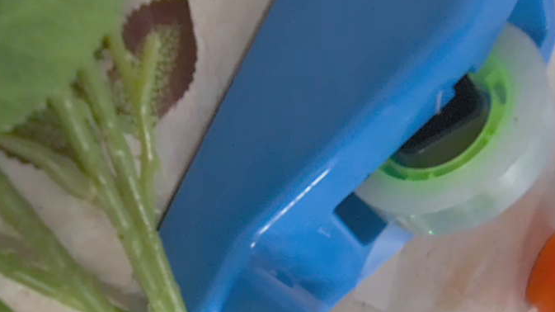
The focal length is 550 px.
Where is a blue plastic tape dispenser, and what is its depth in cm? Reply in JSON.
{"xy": [384, 124], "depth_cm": 11.8}
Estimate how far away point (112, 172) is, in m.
0.107
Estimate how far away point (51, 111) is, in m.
0.099
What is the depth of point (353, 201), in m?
0.138
